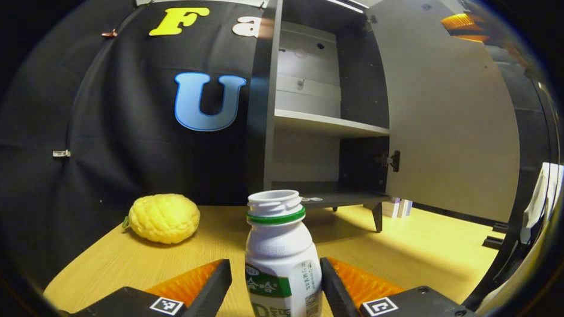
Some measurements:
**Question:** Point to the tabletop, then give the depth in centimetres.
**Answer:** (421, 253), 34.2 cm

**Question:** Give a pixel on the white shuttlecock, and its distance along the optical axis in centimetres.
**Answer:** not visible

